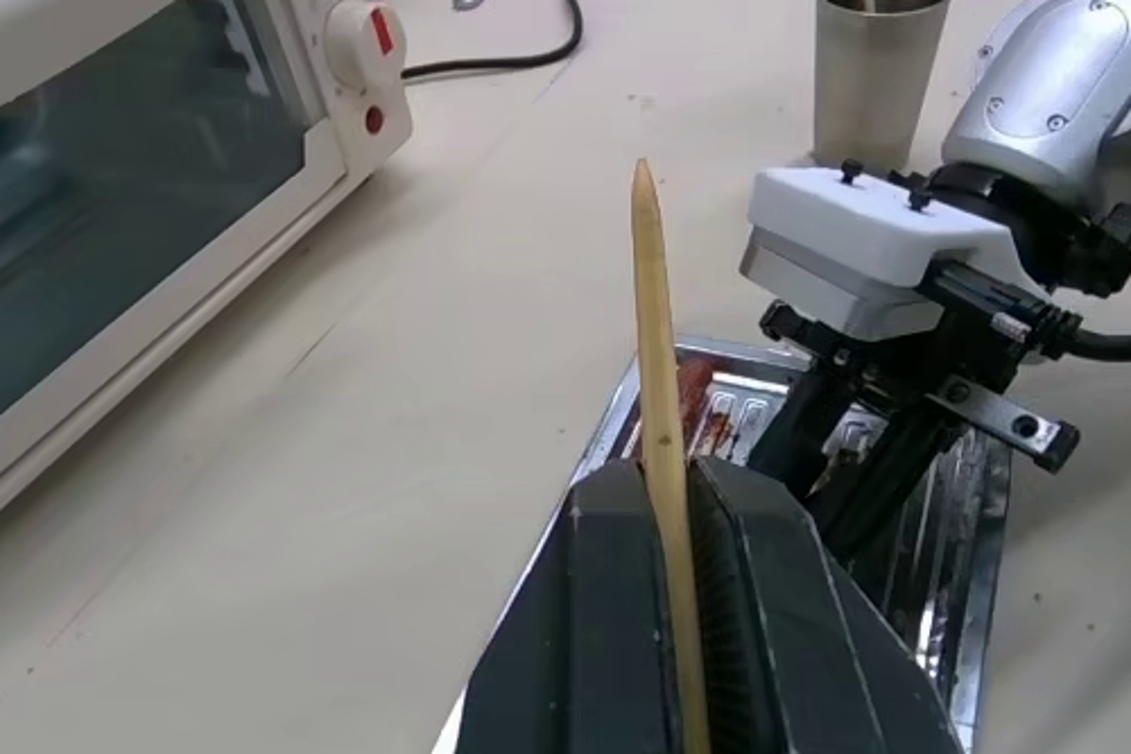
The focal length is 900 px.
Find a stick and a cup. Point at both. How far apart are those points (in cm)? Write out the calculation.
Stick: pixel (661, 435), depth ~ 9.8 cm
Cup: pixel (872, 57), depth ~ 40.1 cm
Offset in the image plane ~ 20.7 cm
Depth offset = 40.1 - 9.8 = 30.3 cm
Total distance = sqrt(offset in the image plane**2 + depth offset**2) = sqrt(20.7**2 + 30.3**2) = 36.7 cm
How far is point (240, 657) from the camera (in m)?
0.286
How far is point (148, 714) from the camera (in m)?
0.276
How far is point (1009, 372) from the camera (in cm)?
23.5
